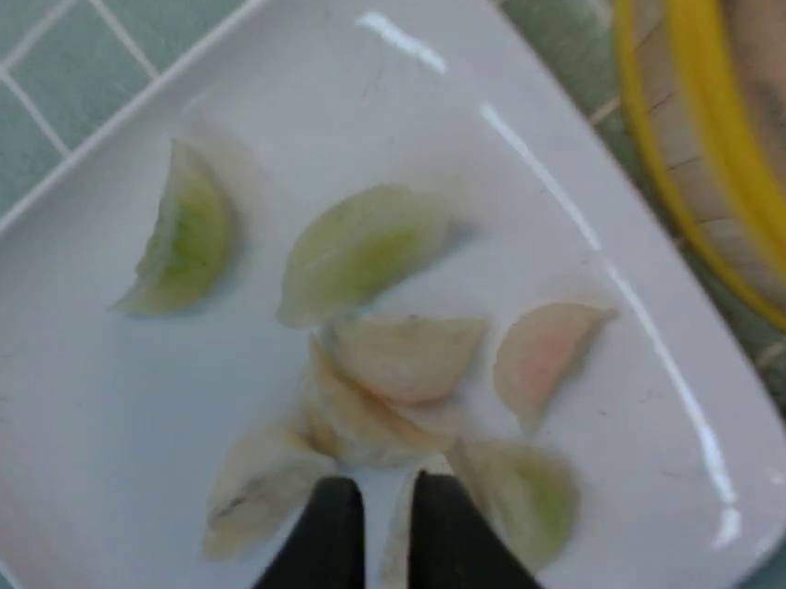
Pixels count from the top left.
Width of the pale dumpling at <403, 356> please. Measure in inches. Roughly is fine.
My estimate is 1 in.
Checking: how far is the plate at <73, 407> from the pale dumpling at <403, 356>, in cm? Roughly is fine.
My estimate is 13 cm.
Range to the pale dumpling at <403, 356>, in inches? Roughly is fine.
Somewhere near 11 in.
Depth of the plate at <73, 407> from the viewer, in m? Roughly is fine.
Its depth is about 0.32 m.
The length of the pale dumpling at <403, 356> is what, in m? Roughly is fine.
About 0.05 m, I think.
